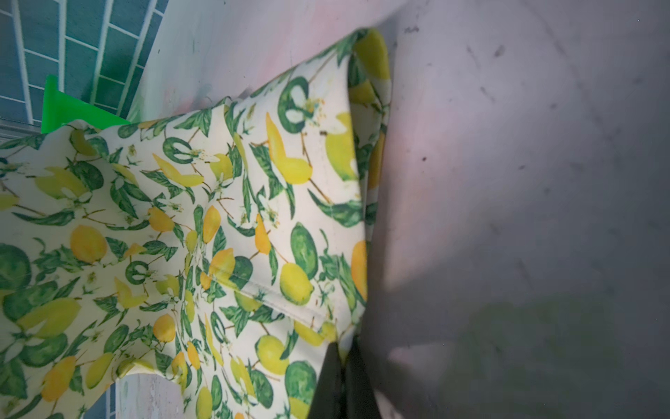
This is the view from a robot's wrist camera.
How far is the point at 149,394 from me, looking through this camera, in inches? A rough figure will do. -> 13 in.
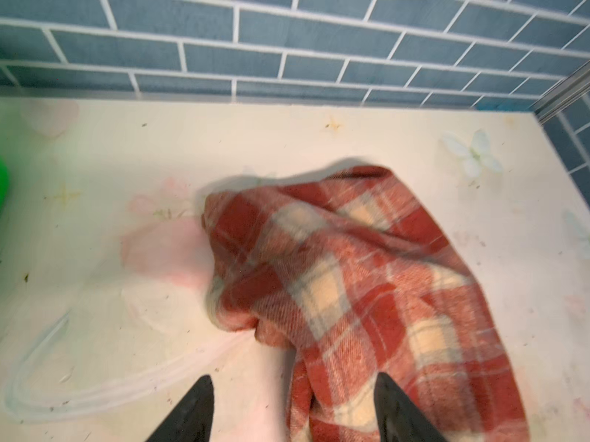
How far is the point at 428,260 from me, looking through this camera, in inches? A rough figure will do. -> 9 in.
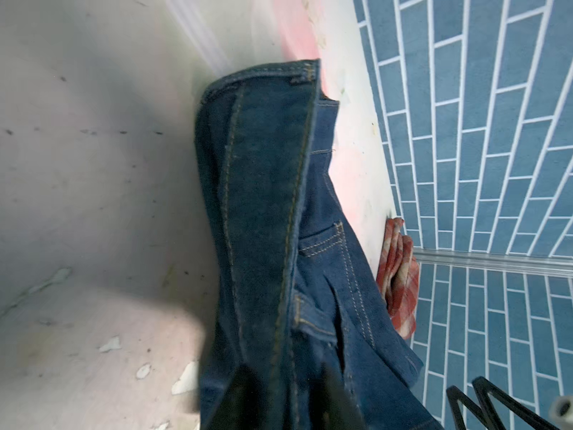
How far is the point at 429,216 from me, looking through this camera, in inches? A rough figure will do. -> 26 in.
